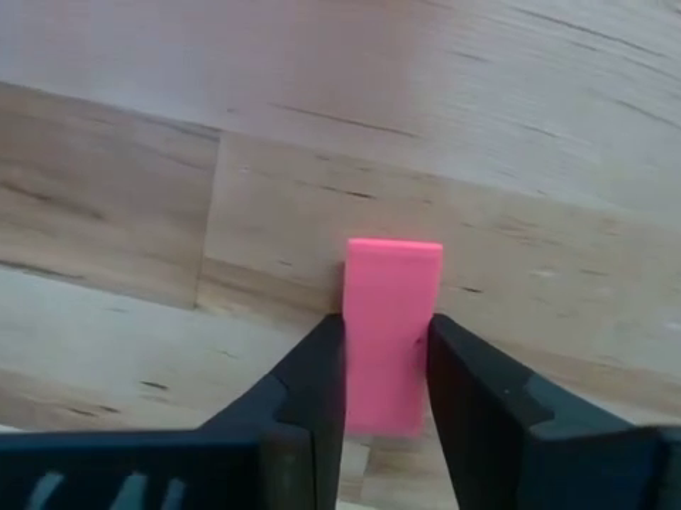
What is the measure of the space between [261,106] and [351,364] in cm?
5.4

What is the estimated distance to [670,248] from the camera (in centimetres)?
9.3

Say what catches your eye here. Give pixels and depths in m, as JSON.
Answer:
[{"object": "small pink eraser", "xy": [393, 303], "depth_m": 0.092}]

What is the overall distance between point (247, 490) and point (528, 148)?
79 millimetres

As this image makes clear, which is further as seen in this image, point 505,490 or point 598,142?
point 598,142

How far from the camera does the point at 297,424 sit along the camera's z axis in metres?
0.060

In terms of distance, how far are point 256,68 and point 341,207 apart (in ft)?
0.100

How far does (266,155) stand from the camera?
90mm

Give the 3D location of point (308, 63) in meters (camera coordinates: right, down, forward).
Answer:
(-0.006, -0.036, 0.086)

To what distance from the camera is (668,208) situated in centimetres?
9.1

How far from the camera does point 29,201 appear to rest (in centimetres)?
9.3

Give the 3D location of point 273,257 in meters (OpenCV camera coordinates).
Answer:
(-0.014, 0.000, 0.095)

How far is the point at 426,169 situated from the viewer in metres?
0.090

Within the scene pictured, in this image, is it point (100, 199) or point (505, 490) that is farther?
point (100, 199)

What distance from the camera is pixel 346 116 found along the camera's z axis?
88 mm

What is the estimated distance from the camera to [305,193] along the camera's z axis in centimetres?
9.2

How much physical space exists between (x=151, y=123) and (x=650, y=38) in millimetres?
96
